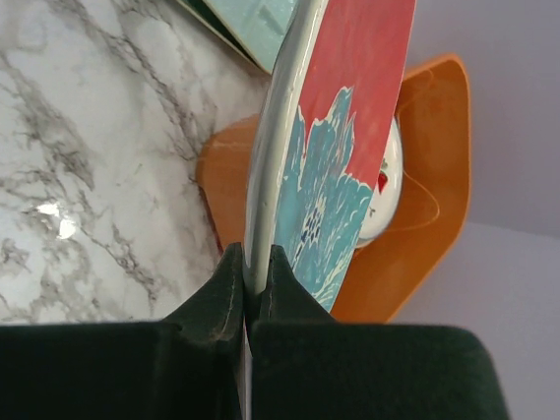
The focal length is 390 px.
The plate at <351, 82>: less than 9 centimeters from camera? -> nope
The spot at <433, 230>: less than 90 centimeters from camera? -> yep
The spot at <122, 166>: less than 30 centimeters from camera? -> nope
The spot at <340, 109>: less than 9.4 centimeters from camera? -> nope
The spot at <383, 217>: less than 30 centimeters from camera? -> nope
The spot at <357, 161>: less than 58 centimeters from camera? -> yep
